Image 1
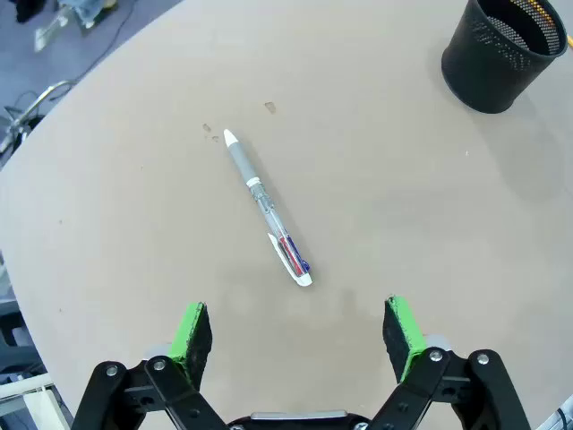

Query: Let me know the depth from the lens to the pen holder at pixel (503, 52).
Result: 0.163 m.
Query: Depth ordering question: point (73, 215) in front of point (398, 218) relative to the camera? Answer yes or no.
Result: No.
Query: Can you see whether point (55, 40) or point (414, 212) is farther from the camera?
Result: Point (55, 40).
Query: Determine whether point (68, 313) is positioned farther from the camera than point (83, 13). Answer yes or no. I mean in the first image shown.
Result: No.
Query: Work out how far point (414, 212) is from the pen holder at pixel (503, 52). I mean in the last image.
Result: 0.140 m.
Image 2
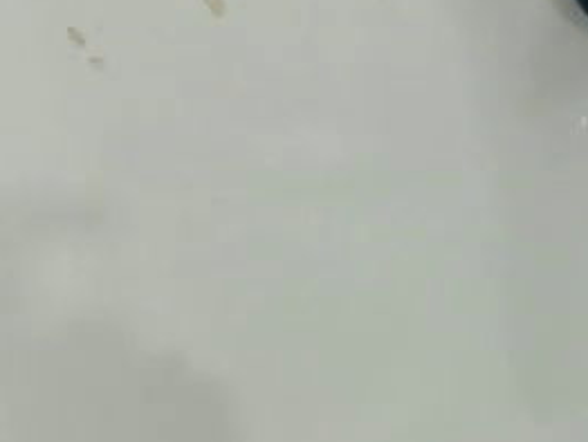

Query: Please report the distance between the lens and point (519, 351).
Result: 0.355 m.
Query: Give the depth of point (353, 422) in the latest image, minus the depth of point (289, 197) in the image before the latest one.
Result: 0.092 m.
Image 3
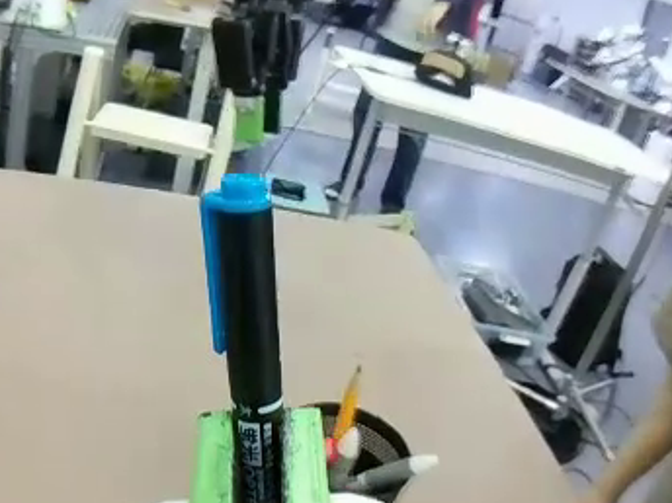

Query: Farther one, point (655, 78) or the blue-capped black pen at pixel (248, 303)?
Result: Point (655, 78).
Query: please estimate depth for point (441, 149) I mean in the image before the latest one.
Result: 0.347 m.
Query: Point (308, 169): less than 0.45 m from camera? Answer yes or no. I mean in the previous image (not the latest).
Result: Yes.
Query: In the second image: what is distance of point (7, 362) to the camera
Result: 0.328 m.
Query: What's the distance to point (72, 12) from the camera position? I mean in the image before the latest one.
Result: 0.325 m.
